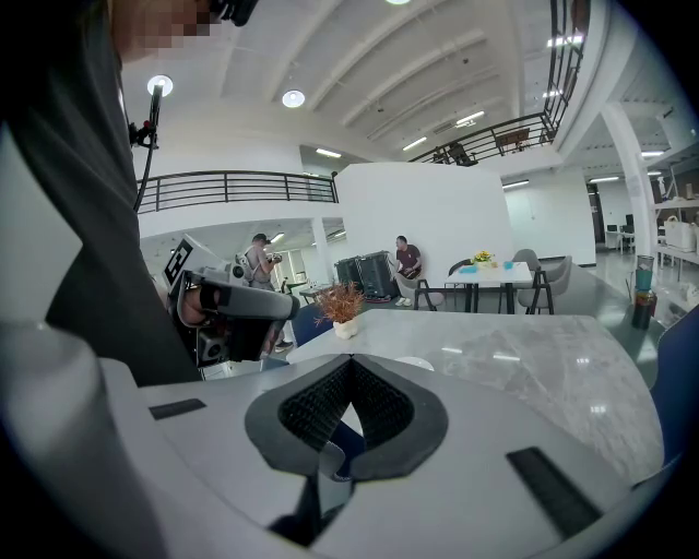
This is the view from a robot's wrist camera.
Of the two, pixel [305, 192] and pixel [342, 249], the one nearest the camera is pixel [305, 192].
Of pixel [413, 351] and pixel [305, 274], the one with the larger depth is pixel [305, 274].
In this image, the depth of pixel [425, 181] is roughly 2.92 m.
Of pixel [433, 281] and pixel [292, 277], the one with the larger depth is pixel [292, 277].
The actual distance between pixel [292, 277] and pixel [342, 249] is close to 2.66 m.
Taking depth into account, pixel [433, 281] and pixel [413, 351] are 3.04 m apart.
